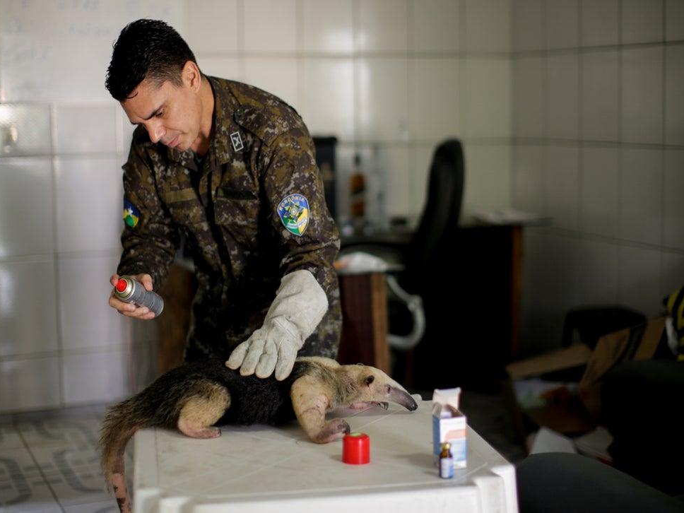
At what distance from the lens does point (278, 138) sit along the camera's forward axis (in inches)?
76.8

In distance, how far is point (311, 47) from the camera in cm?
424

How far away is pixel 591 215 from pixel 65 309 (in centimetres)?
257

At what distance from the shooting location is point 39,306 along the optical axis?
3.92 metres

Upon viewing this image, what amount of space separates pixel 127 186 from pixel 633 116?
7.85ft

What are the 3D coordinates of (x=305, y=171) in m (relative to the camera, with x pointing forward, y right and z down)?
(1.93, -0.09, -0.20)

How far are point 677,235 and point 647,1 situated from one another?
3.29ft

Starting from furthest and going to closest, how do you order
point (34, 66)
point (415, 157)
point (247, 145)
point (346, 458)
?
point (415, 157) → point (34, 66) → point (247, 145) → point (346, 458)

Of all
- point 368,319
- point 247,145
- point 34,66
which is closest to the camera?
point 247,145

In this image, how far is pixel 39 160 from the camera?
3.86m

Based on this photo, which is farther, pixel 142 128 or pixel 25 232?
pixel 25 232

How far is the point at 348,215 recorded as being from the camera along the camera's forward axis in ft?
14.3

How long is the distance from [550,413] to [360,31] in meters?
2.18

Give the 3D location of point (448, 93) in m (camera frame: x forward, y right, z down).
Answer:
(4.50, 0.58, -0.89)

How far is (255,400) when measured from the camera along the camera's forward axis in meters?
1.61

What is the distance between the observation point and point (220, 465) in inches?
57.3

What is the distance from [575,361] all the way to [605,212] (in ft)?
2.88

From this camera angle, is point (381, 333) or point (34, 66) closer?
point (381, 333)

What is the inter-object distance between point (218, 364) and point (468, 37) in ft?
10.7

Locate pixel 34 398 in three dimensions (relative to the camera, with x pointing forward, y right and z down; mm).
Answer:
(3965, -1482, 687)

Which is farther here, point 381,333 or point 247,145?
point 381,333

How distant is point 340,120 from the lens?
4348 mm

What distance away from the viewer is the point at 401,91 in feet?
14.5
